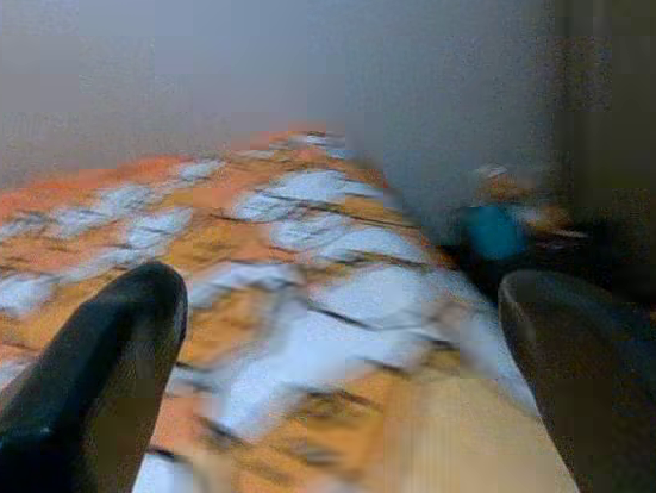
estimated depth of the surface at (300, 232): 0.59 m
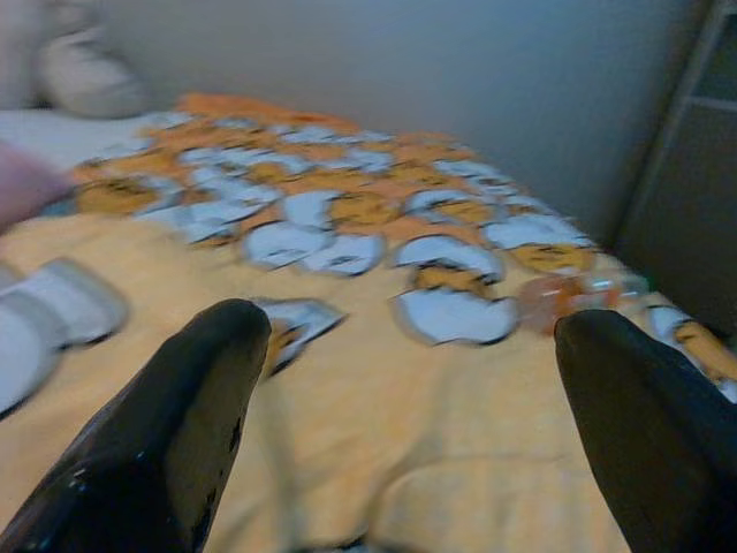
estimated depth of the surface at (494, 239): 0.68 m
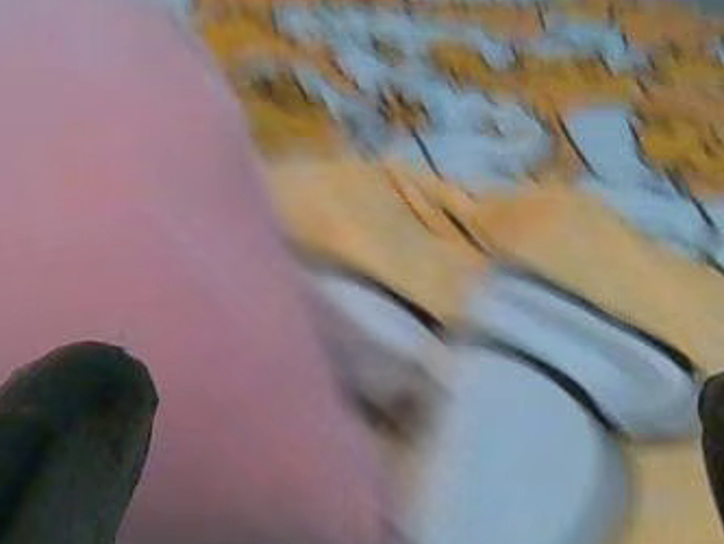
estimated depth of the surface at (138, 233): 0.26 m
